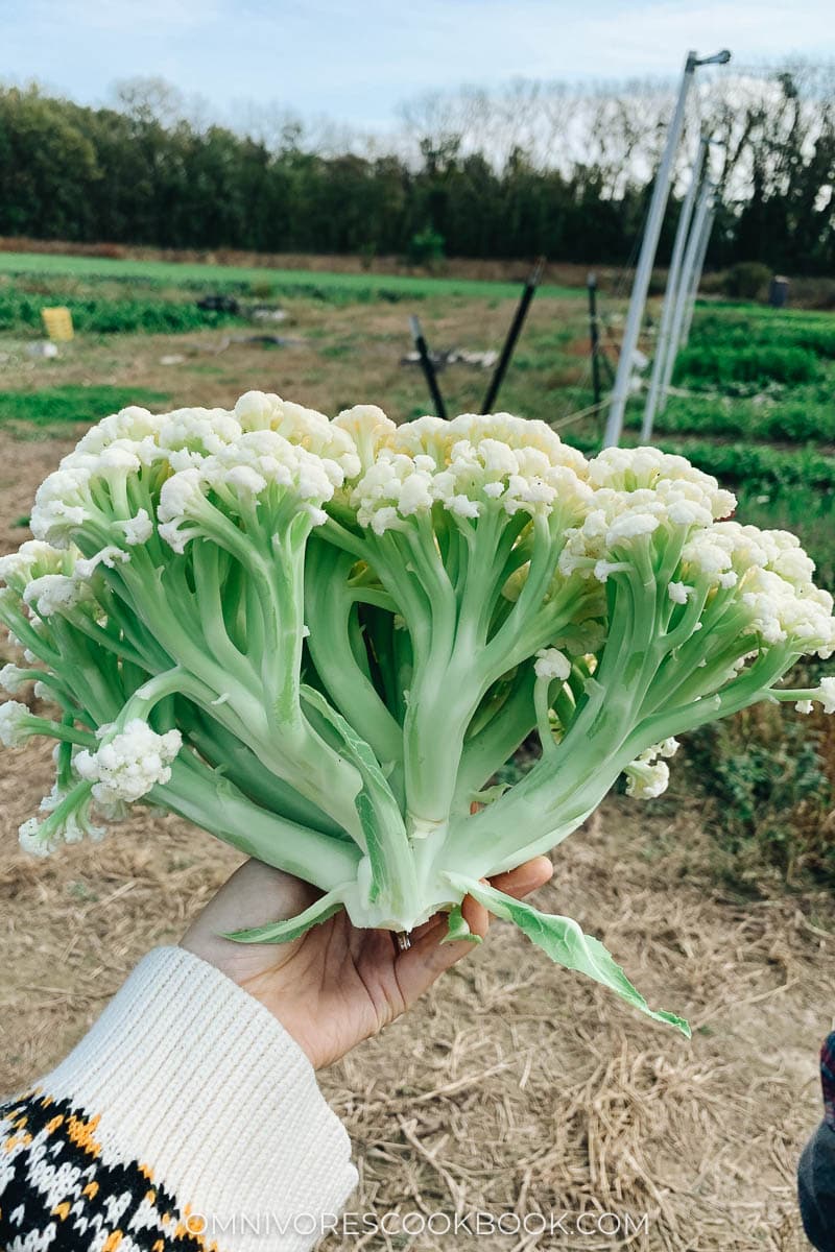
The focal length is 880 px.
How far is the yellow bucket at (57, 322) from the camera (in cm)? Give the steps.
Opposite edges: (57, 306), (57, 343)
True size: about 22.0 cm
Apparent size = 343 - 306 = 37 px
Distance from the camera = focal length * true size / apparent size = 880 * 22.0 / 37 = 523.2 cm
